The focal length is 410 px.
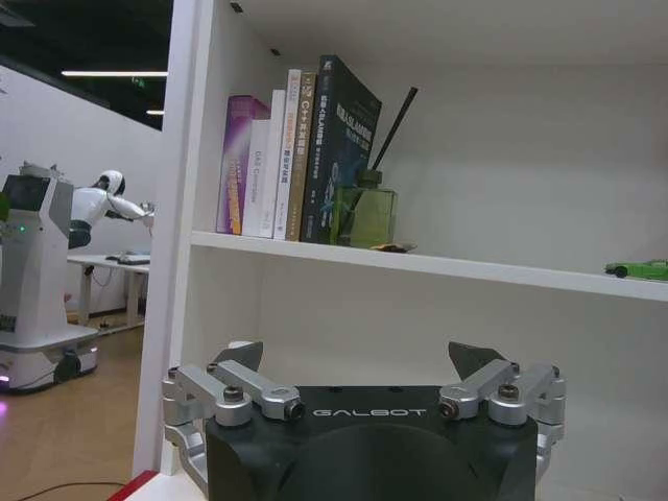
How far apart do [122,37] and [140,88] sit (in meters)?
0.76

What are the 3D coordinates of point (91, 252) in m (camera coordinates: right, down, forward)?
(-2.304, -0.040, 3.878)

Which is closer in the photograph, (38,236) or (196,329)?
(196,329)

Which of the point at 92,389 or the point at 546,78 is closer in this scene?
the point at 546,78

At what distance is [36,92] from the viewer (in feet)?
11.24

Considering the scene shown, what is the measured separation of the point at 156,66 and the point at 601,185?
6875 mm

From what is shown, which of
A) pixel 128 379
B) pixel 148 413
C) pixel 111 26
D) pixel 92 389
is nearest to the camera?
pixel 148 413

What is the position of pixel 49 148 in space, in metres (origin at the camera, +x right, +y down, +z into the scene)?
(-2.473, -0.936, 3.546)

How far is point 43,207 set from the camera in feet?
7.63

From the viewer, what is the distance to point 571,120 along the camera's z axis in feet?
2.10

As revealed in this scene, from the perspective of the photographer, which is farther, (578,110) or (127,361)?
(127,361)

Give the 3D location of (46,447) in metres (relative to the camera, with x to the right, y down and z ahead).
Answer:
(-1.319, 0.876, 1.875)

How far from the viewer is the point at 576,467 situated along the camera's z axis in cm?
64.7

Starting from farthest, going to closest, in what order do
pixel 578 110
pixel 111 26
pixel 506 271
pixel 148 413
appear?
pixel 111 26 > pixel 148 413 > pixel 578 110 > pixel 506 271

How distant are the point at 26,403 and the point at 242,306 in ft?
7.52

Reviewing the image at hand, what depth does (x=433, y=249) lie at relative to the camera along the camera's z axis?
2.292ft

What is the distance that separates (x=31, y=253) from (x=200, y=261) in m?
2.32

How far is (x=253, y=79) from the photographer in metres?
0.66

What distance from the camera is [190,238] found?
1.812 ft

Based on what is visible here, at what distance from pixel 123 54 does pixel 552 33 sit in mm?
7233

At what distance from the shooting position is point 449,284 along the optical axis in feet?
2.27

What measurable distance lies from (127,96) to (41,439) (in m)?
5.54

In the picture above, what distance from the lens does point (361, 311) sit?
73.5 cm
